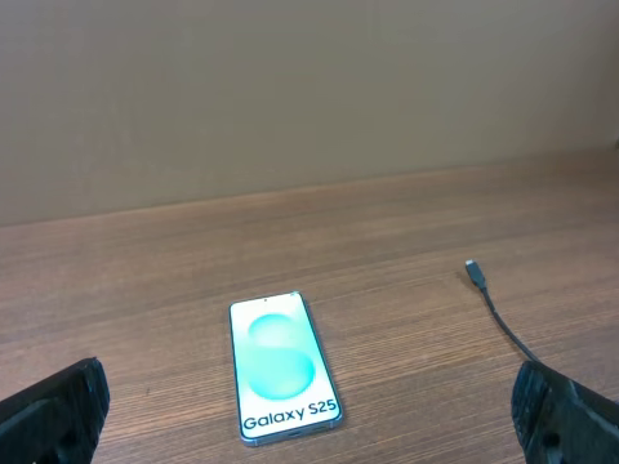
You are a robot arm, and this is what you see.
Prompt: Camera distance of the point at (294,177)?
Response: Close to 0.64 meters.

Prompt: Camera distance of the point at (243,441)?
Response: Close to 0.28 meters.

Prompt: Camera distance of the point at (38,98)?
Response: Close to 0.50 meters.

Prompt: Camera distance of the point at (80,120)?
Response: Close to 0.53 meters.

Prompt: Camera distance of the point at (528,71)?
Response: Close to 0.65 meters.

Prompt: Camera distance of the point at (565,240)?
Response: Close to 0.48 meters.

